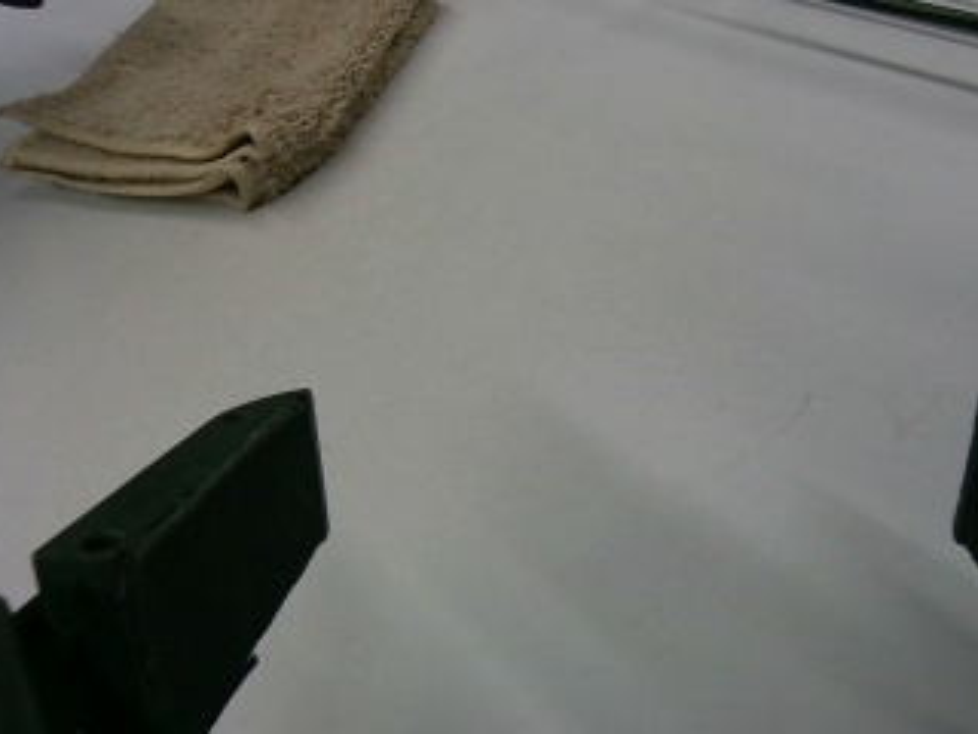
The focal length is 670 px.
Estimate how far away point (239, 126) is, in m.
0.210
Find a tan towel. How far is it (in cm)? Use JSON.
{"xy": [212, 108], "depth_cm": 22.0}
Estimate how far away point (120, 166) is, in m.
0.216
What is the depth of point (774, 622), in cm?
11.5
